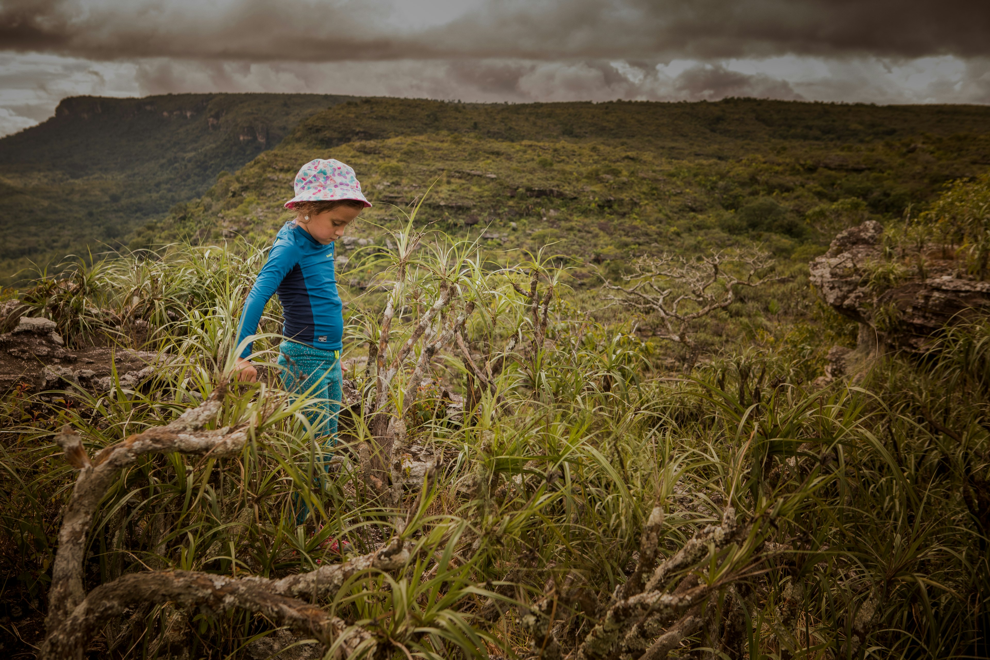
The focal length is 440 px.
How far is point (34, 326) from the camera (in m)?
2.383
